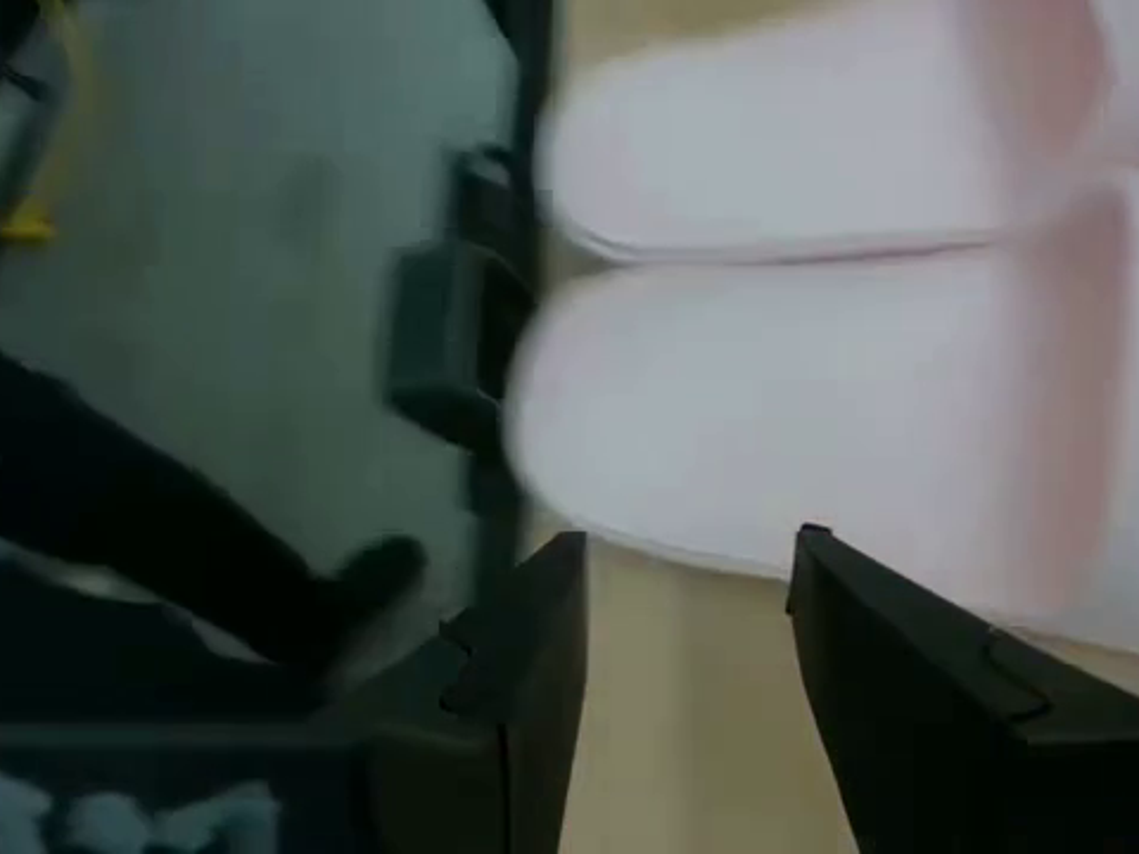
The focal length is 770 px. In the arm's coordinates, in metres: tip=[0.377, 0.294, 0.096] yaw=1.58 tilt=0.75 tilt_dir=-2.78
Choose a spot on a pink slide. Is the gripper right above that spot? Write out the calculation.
Pink slide: pixel (1054, 411)
Going straight down, the gripper lands at: (762, 616)
Gap right in the picture: about 0.067 m
Gap up in the picture: about 0.040 m
Picture right, in the arm's axes = (cos(yaw), sin(yaw)) = (cos(1.58), sin(1.58)) = (-0.009, 1.000)
Picture up, in the arm's axes = (-sin(yaw), cos(yaw)) = (-1.000, -0.009)
Move = gap right * picture right + gap up * picture up = 0.067 * (-0.009, 1.000) + 0.040 * (-1.000, -0.009) = (-0.041, 0.067) m
Goal = tip + move = (0.377, 0.294) + (-0.041, 0.067) = (0.336, 0.361) m
Length of the move = sqrt((-0.041)^2 + 0.067^2) = 0.079 m
Lined up (within 0.02 m)? 0.079 >= 0.02, so no
